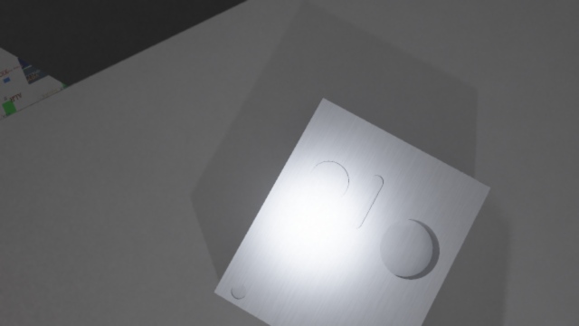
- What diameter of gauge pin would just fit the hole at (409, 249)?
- Around 5.2 centimeters
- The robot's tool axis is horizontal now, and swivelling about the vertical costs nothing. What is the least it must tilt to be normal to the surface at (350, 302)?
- Around 90 degrees
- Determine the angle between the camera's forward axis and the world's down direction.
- Around 7 degrees
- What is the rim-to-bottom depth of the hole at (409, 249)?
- Around 2.0 centimeters
